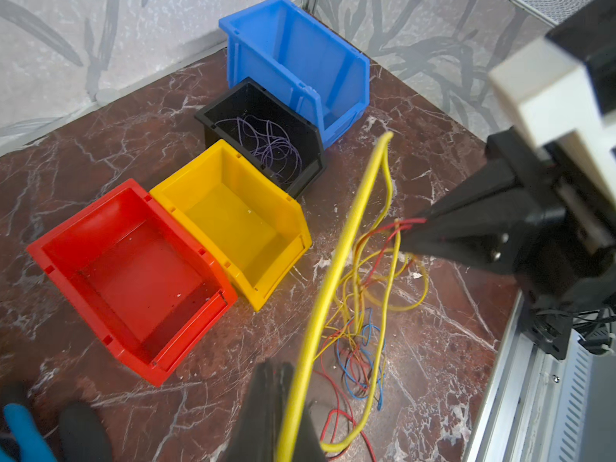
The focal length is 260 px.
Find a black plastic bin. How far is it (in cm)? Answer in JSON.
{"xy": [230, 103], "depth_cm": 40.9}
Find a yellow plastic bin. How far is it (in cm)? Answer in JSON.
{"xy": [230, 223], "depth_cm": 39.2}
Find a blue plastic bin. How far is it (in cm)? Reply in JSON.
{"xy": [303, 66], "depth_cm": 52.6}
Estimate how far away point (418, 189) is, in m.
0.494
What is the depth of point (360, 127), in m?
0.538
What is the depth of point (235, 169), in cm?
36.7
